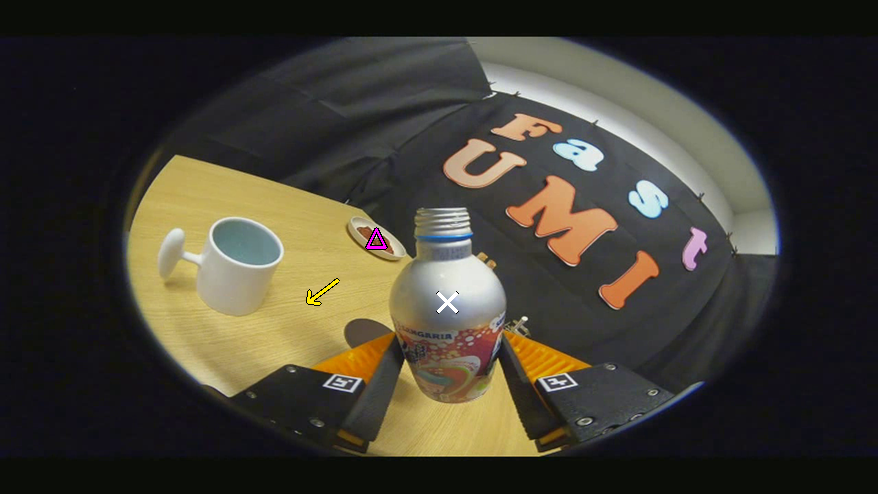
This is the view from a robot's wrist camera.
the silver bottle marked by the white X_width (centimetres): 6.1
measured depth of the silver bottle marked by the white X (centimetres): 10.1
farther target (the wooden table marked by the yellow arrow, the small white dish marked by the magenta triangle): small white dish
